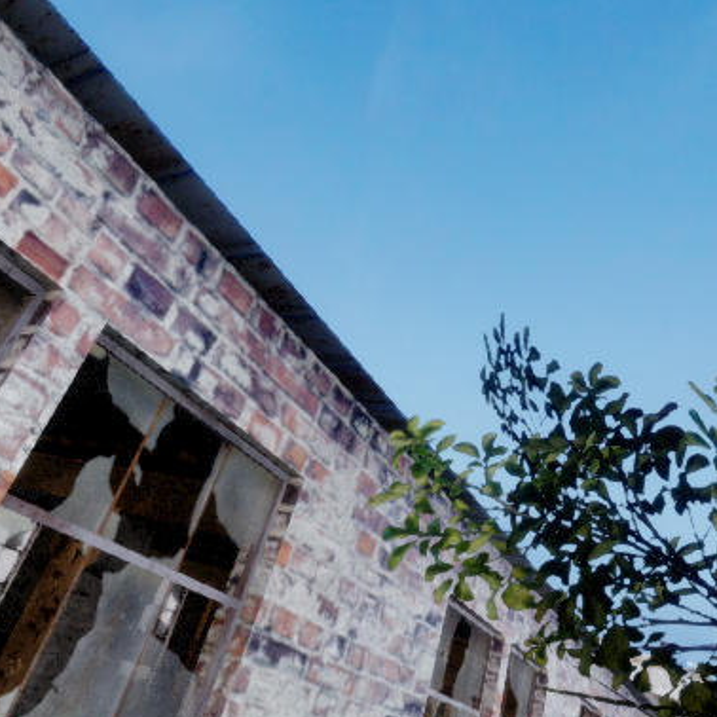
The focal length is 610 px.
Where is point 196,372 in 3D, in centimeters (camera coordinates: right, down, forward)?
(-85, 7, 310)

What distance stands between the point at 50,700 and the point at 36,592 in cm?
98

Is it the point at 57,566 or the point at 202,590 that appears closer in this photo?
the point at 202,590

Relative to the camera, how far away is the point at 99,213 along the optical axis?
8.56 ft

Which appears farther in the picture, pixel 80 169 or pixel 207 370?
pixel 207 370

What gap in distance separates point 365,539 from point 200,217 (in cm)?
266

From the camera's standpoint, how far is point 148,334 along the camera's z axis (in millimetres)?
2845

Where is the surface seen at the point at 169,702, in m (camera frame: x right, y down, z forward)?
(-5.30, 9.45, 16.88)

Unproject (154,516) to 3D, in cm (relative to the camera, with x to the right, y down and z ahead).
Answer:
(-205, 155, 596)

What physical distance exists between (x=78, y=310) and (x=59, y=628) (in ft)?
14.6

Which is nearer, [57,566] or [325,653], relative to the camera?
[325,653]

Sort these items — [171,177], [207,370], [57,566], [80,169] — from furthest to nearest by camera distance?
[57,566] > [207,370] > [171,177] > [80,169]

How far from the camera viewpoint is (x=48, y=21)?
85.9 inches

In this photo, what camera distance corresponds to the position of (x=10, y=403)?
7.52ft

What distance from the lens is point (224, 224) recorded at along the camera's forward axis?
9.83 ft

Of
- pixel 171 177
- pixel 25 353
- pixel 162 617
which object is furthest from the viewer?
pixel 162 617

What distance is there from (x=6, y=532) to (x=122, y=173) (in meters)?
26.0

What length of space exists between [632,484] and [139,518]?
4968 millimetres

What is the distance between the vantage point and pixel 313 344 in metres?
3.84

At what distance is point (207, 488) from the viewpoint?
5.61 meters

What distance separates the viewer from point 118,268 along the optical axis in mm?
2697

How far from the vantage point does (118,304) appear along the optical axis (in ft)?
8.86

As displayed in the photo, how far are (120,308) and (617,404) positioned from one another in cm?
236
